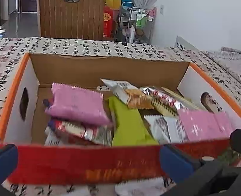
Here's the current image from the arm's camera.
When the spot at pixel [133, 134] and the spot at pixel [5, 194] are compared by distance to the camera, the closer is the spot at pixel [5, 194].
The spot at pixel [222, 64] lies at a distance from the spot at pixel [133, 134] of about 54.5 cm.
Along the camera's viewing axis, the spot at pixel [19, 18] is 366.7 cm out.
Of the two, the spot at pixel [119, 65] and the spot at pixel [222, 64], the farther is the spot at pixel [222, 64].
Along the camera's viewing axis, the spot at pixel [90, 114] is 24.5 cm out.
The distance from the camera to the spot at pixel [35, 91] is 36.7 cm.
